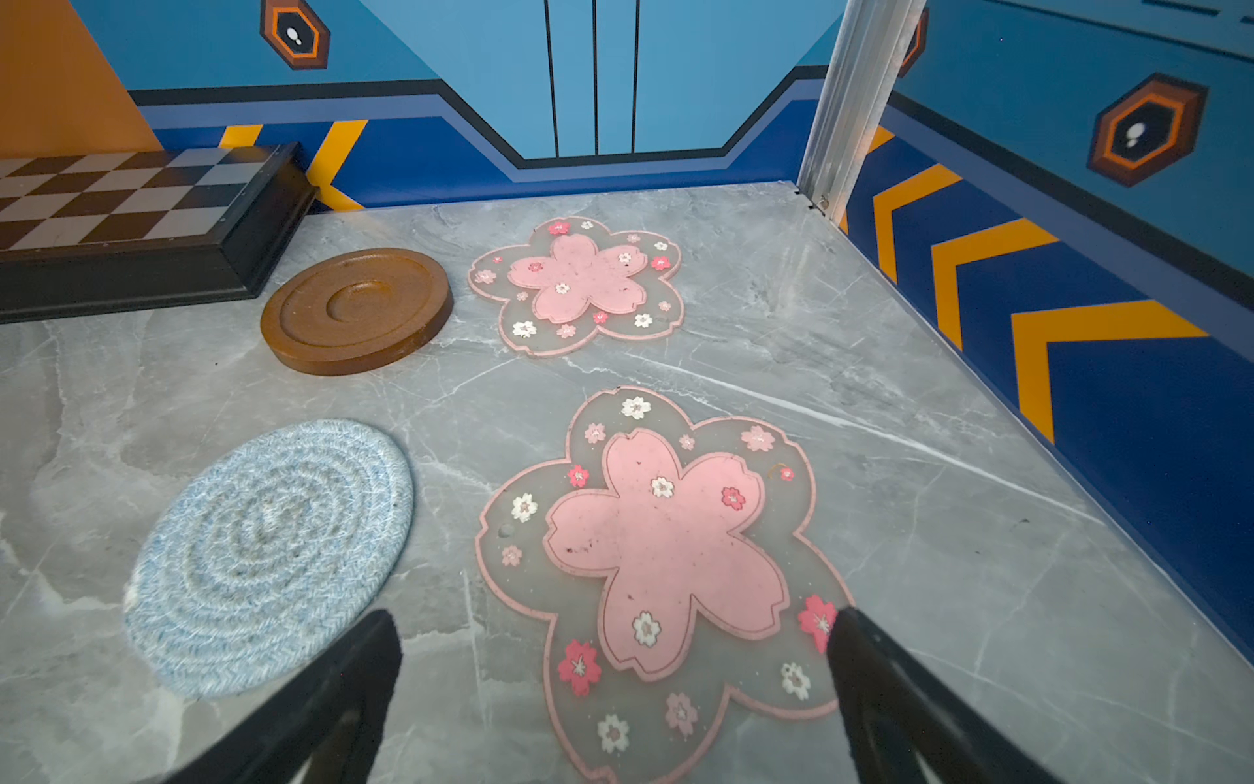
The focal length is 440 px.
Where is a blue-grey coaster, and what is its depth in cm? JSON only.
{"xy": [272, 548], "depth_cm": 18.3}
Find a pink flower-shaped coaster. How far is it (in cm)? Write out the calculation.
Pixel: (642, 543)
Edges: (549, 624), (812, 510)
Apparent size = √((812 - 549)² + (624 - 510)²) = 287 px
Real size ≈ 12.2 cm
Depth = focal length · real size / apparent size = 440 · 12.2 / 287 = 18.7 cm
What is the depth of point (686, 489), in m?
0.20
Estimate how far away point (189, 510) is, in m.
0.19
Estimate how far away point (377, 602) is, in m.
0.17
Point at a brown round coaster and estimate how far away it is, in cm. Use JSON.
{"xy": [368, 303], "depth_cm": 28.3}
